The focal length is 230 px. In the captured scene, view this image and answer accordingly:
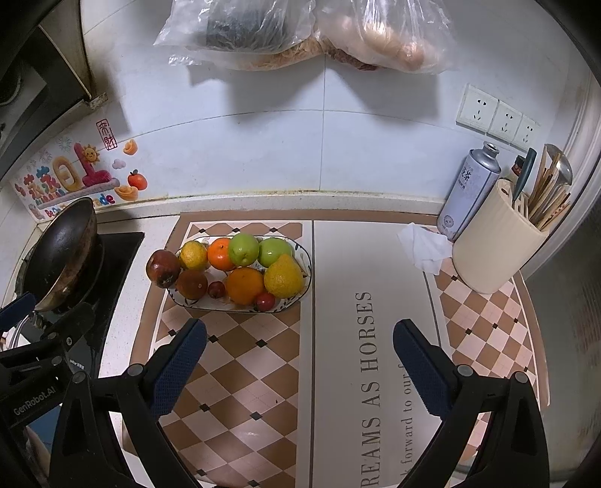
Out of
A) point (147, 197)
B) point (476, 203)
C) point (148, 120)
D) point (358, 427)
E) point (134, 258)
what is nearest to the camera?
point (358, 427)

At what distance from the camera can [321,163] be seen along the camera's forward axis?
0.436m

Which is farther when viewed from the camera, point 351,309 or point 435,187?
point 435,187

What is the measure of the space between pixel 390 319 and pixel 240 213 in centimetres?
39.0

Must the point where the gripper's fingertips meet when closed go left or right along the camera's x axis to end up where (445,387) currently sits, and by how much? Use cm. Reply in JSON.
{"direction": "right", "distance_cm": 5.0}

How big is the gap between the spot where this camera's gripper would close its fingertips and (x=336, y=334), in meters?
0.251

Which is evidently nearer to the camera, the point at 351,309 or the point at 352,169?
the point at 351,309

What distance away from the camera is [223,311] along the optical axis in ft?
1.207

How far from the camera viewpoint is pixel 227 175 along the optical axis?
459 mm

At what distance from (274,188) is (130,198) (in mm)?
399

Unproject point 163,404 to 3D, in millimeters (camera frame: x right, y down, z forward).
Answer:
(-51, 55, 62)

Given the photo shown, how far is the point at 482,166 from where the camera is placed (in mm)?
310

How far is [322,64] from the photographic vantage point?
0.269 metres

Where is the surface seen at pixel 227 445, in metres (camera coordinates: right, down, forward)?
(-0.107, 0.283, 0.245)

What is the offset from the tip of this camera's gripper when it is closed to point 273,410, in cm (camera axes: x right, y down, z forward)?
(-3.9, 19.2, 15.5)

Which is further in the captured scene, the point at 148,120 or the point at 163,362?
the point at 148,120

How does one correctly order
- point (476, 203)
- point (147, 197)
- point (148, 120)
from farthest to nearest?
point (147, 197) > point (476, 203) > point (148, 120)

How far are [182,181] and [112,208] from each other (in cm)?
27.6

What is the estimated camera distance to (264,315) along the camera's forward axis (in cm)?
37.6

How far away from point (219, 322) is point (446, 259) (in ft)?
1.552

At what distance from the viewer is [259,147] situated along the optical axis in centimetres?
40.6

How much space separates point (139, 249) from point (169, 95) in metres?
0.357

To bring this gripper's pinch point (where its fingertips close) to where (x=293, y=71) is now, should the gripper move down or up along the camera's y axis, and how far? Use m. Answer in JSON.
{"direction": "up", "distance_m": 0.325}

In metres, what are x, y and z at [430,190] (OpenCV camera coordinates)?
(0.309, -0.151, 0.470)

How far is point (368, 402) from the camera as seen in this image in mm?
286

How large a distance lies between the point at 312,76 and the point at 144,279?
1.660 feet

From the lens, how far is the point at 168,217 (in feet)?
1.717
